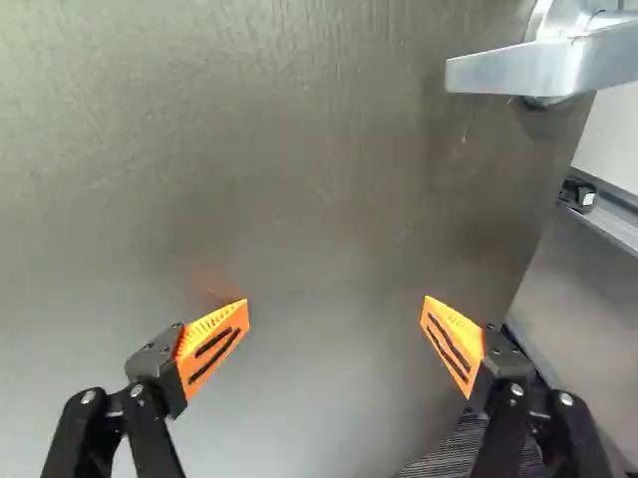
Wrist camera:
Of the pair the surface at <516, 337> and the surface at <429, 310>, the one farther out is the surface at <516, 337>.
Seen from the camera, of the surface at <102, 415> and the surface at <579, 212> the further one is the surface at <579, 212>.
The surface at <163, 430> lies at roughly 3.4 inches from the camera.
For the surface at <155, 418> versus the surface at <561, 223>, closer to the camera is the surface at <155, 418>.
